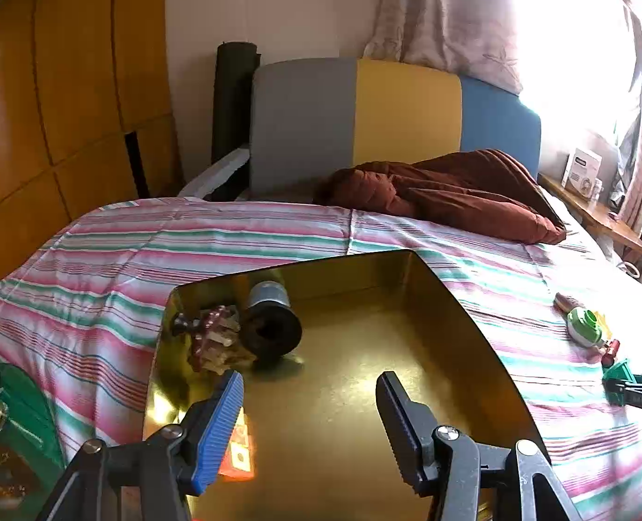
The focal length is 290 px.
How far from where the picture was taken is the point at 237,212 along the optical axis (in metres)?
0.514

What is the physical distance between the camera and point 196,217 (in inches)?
19.92

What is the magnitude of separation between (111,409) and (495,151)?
89.7 centimetres

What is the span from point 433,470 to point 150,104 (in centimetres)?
142.1

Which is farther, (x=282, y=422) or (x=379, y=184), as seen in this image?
(x=379, y=184)

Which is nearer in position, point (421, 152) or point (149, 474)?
point (149, 474)

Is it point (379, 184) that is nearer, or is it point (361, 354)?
point (361, 354)

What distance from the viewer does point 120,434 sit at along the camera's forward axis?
175mm

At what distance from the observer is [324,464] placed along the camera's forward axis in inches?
7.00

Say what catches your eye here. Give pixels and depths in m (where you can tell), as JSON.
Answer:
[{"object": "brown pillow", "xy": [446, 193], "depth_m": 0.495}, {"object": "brownish figurine", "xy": [213, 338], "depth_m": 0.216}, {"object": "gold tin tray", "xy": [357, 394], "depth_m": 0.229}, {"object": "dark grey spool", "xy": [271, 321], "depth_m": 0.249}, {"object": "side shelf", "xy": [599, 207]}, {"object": "wooden wardrobe", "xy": [31, 114]}]

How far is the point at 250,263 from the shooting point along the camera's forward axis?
0.387 meters

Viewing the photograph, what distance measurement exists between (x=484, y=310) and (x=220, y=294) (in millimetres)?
316

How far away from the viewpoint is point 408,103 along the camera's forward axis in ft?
2.789

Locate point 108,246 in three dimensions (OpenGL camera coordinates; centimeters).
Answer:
(-40.9, 4.3, -44.5)

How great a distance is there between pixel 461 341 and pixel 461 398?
0.055 metres

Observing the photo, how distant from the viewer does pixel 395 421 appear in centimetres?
8.1

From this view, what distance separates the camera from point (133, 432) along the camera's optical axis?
18.1 centimetres

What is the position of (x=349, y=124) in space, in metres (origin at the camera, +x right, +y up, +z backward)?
(0.101, 0.475, -0.908)
